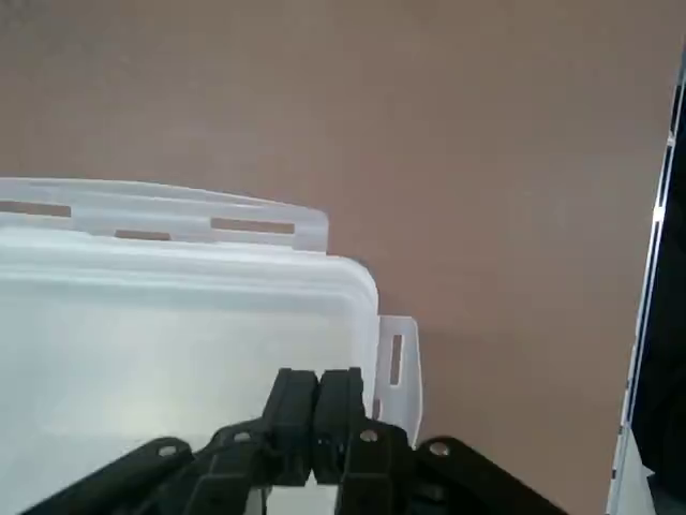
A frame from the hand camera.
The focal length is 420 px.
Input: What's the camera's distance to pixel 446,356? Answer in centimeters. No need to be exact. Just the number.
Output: 33
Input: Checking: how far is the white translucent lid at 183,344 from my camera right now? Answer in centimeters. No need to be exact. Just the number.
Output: 29
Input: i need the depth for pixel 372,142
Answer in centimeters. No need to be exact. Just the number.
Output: 31
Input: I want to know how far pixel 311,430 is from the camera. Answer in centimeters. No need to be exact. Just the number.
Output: 11
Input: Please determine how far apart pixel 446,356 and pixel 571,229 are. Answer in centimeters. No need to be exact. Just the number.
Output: 15
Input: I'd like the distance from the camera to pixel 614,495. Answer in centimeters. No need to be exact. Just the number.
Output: 36
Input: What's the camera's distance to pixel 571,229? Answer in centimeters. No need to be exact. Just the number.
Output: 34
